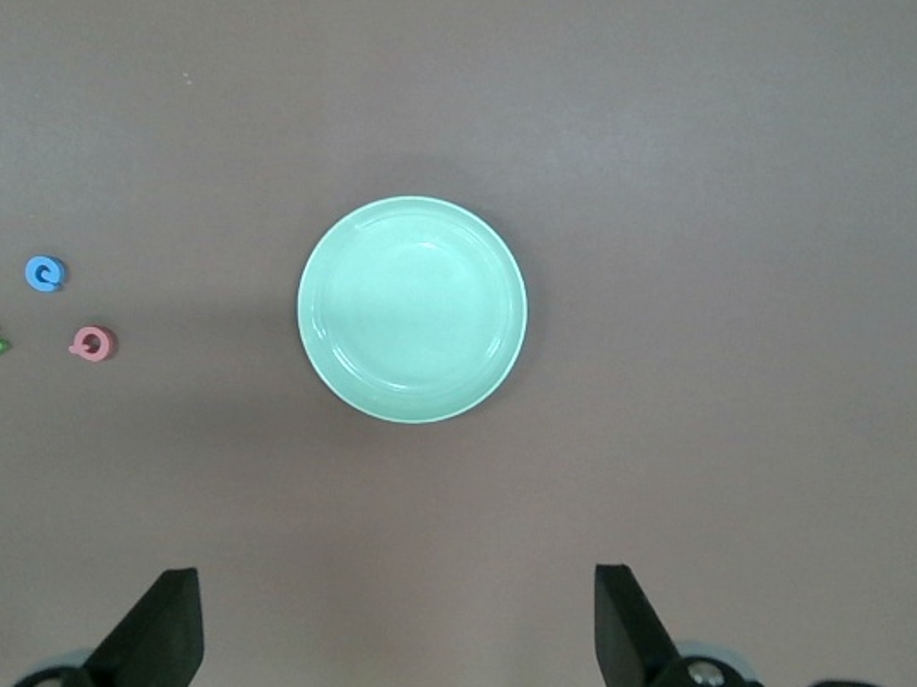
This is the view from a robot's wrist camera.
Teleop check — nudging the hand 21 cm forward, would it still be short of the green plate seen at (x=412, y=290)?
A: No B: Yes
Answer: B
In the end effector frame, what up/down move lines me up with the green plate seen at (x=412, y=290)?
A: down 4.9 cm B: up 4.9 cm
Answer: B
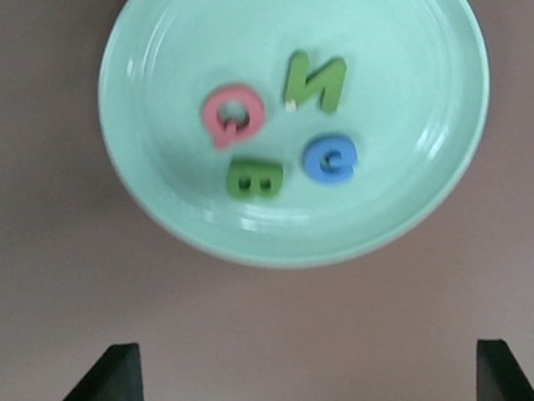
Teleop check — nudging the hand 20 cm forward, would it still be short of the green letter seen at (x=302, y=85)?
A: Yes B: No
Answer: B
In the end effector frame, what up/down move lines me up with the green letter seen at (x=302, y=85)?
A: down 7.4 cm B: up 7.4 cm
Answer: B
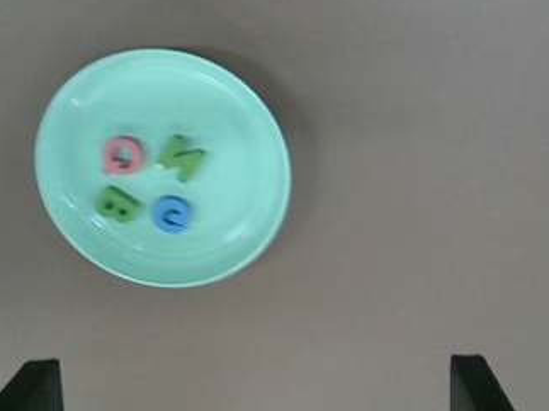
Teleop check — nudging the hand 20 cm forward, would it still be short of the green plate seen at (x=162, y=158)?
A: Yes B: No
Answer: A
